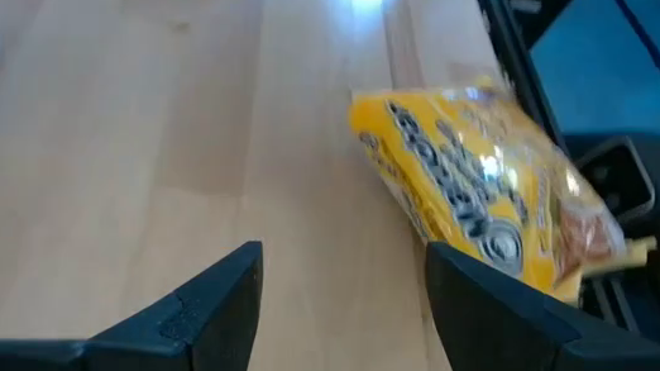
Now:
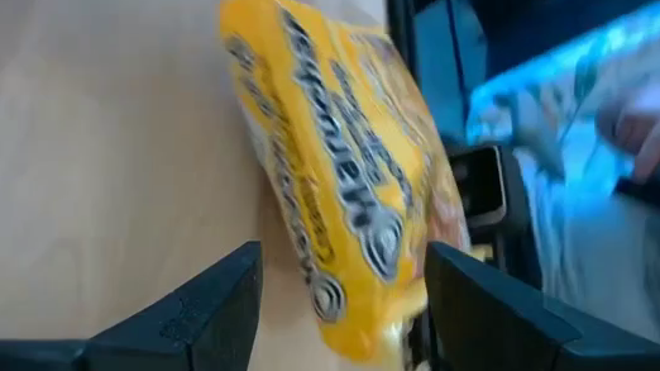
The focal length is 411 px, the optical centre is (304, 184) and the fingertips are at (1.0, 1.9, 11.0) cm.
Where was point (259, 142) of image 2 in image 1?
[396, 194]
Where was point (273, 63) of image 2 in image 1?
[387, 140]
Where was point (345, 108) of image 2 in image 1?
[452, 152]
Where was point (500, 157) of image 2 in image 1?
[637, 152]
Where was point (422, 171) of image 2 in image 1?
[538, 183]
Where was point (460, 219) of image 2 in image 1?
[605, 216]
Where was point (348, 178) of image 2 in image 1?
[460, 204]
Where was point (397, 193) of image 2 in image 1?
[509, 206]
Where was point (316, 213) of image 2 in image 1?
[440, 233]
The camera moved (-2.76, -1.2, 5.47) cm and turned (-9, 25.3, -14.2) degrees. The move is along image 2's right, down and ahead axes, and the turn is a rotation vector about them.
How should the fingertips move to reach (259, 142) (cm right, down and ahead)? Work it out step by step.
Match in image 1: (396, 194)
Lens distortion: small
Corrected for the turn = (396, 194) rotated by (9, -25.3, 14.2) degrees = (216, 128)
Parallax in x = 216 - 259 = -43 px
Pixels from centre = 216 - 304 = -88 px
Depth = (focal length * move right - pixels from centre * move ahead) / parallax = (411 * (-2.76) - (-88) * 5.47) / (-43) = (-1134.36 - (-481.36)) / (-43) = -653 / (-43) = 15.2 cm
Right of the camera = (x - centre x) * depth / focal length = (259 - 304) * 15.2 / 411 = -1.7 cm
Down from the camera = (y - centre y) * depth / focal length = (142 - 184) * 15.2 / 411 = -1.6 cm
Offset = (right, down, depth) - fingertips = (-1.7, -1.6, 15.2) - (1.0, 1.9, 11.0) = (-2.7, -3.5, 4.2) cm
Between the fingers? no
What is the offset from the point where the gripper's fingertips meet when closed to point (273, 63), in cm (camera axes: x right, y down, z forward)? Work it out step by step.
Match in image 1: (387, 140)
Lens distortion: small
Corrected for the turn = (387, 140) rotated by (9, -25.3, 14.2) degrees = (221, 72)
Parallax in x = 221 - 273 = -52 px
Pixels from centre = 221 - 304 = -83 px
Depth = (focal length * move right - pixels from centre * move ahead) / parallax = (411 * (-2.76) - (-83) * 5.47) / (-52) = (-1134.36 - (-454.01)) / (-52) = -680.35 / (-52) = 13.1 cm
Right of the camera = (x - centre x) * depth / focal length = (273 - 304) * 13.1 / 411 = -1.0 cm
Down from the camera = (y - centre y) * depth / focal length = (63 - 184) * 13.1 / 411 = -3.9 cm
Offset = (right, down, depth) - fingertips = (-1.0, -3.9, 13.1) - (1.0, 1.9, 11.0) = (-2.0, -5.8, 2.1) cm
Between the fingers? no
